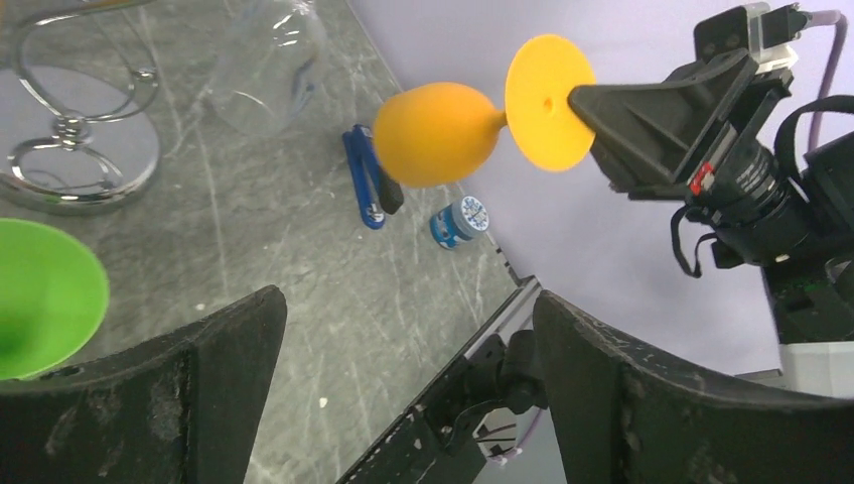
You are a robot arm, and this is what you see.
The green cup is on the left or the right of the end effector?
Left.
